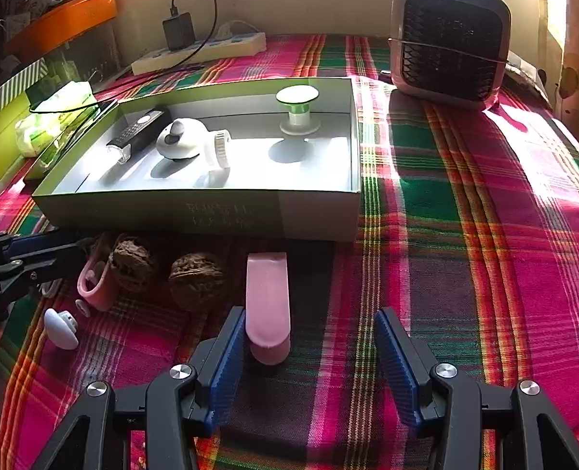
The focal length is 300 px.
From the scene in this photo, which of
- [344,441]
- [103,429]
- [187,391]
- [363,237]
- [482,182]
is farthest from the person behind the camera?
[482,182]

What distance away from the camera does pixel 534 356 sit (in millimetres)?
100

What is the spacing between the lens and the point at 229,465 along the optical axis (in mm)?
92

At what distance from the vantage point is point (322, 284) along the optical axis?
14.4cm

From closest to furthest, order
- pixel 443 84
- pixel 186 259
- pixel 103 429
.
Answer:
pixel 103 429
pixel 186 259
pixel 443 84

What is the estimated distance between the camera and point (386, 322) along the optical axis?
10.2 centimetres

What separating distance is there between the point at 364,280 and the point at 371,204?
0.054 metres

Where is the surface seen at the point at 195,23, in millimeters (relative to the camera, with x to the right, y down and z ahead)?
(-205, -439, 479)

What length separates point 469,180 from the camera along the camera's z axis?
18.1cm

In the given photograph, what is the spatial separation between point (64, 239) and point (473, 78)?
37.1 centimetres

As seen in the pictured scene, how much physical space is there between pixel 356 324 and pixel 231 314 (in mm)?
56

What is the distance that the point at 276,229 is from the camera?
154 mm

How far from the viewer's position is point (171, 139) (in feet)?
0.698

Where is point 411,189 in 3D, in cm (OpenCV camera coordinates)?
(7.9, -3.0, 17.9)

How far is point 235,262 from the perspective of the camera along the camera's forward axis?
6.19 inches

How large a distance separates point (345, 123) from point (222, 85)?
11.5 cm

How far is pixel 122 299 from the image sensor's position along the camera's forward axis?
14.8cm

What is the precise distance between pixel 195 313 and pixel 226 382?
0.209ft

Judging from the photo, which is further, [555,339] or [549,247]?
[549,247]

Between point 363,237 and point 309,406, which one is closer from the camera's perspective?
point 309,406

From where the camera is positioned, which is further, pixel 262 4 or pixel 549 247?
pixel 262 4

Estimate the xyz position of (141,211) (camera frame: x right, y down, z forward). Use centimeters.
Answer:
(-8.6, -1.4, 15.8)

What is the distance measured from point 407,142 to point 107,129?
0.284 meters
